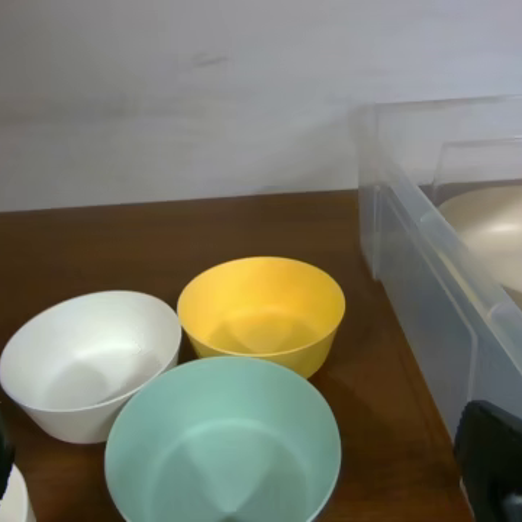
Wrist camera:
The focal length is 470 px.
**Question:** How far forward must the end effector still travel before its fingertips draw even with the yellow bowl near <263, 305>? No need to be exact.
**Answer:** 27 cm.

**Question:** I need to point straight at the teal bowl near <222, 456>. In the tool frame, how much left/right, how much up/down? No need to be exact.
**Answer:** 1 cm left; 15 cm down.

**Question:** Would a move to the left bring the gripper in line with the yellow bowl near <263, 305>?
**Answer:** Nope.

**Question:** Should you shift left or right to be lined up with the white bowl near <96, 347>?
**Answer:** Left.

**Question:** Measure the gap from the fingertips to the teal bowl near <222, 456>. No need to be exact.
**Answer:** 20 cm.

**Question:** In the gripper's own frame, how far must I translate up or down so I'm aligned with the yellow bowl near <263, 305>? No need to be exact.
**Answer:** 14 cm down.

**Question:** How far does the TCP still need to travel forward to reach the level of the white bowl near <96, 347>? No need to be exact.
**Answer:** 23 cm.

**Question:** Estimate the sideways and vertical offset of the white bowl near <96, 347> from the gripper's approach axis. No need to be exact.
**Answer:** 11 cm left; 15 cm down.

